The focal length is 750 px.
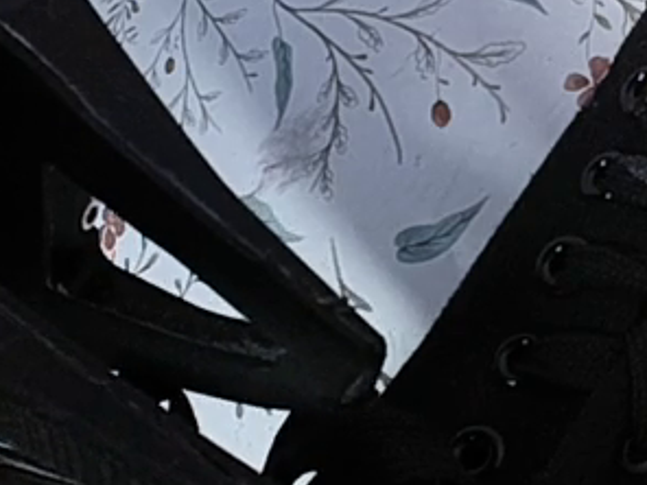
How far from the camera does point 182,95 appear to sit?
0.27m

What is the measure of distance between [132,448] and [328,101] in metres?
0.16

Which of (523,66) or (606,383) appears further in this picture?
(523,66)

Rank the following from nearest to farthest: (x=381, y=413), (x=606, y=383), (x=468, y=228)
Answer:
(x=606, y=383)
(x=381, y=413)
(x=468, y=228)

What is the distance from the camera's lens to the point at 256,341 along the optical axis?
114 mm

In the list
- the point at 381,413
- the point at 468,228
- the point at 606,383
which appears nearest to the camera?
the point at 606,383

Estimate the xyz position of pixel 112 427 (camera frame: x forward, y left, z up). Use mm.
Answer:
(74, 22, -19)

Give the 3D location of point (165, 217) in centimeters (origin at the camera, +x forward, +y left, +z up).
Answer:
(10.2, 2.2, 0.3)

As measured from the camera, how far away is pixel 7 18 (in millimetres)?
99

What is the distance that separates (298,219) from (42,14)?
11.6 cm

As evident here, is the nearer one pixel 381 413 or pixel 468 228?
pixel 381 413

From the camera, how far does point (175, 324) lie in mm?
120

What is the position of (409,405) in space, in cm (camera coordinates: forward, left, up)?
(12.2, -1.4, -2.7)

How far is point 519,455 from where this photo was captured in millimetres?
102

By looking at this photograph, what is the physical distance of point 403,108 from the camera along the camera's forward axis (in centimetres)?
19.9

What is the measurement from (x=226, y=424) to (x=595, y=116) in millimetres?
134

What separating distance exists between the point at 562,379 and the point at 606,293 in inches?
0.57

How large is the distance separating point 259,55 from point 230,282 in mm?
157

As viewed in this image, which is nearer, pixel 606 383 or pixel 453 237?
pixel 606 383

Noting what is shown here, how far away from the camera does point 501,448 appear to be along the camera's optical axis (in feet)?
0.34

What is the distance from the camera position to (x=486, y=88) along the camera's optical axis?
7.27 inches

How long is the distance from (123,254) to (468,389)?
0.17 m

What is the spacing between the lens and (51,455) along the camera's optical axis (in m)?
0.07
